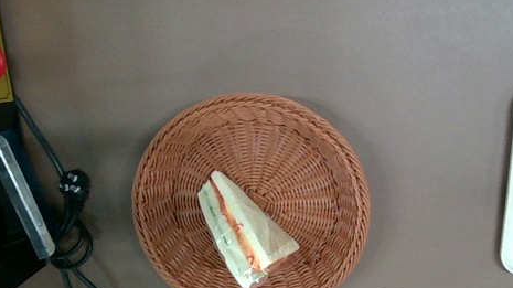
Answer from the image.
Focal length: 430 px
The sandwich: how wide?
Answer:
In reality, the sandwich is 2.7in wide.
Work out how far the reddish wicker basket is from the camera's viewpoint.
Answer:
By my estimate, the reddish wicker basket is 21.9in from the camera.
